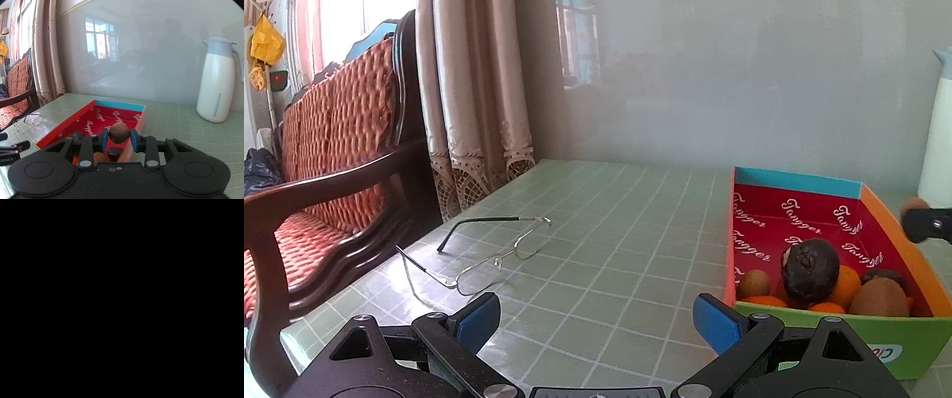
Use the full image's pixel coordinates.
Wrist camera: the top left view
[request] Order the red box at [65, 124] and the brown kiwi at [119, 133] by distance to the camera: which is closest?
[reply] brown kiwi
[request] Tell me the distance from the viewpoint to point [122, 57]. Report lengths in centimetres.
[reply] 47.6
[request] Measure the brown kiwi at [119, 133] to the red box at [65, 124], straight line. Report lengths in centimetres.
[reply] 19.4
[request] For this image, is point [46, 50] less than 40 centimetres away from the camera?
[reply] No
